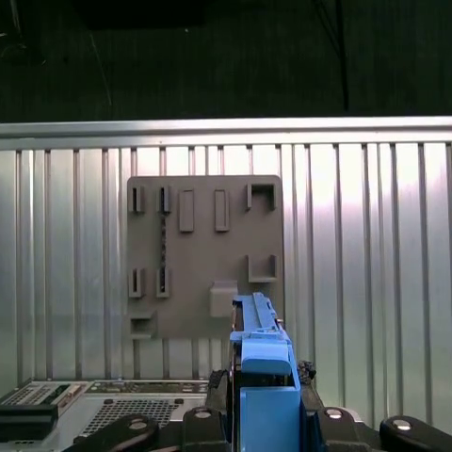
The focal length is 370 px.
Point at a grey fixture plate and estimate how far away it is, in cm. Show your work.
Pixel: (204, 255)
Edges: (202, 176), (205, 338)
Span in pixels = sqrt((205 - 202)**2 + (338 - 176)**2) = 162 px
True span ~ 21.6 cm
Distance = focal length * true span / span in pixels = 370 * 21.6 / 162 = 49.3 cm
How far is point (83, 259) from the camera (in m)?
0.503
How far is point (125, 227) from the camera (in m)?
0.503
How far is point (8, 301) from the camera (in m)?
0.500
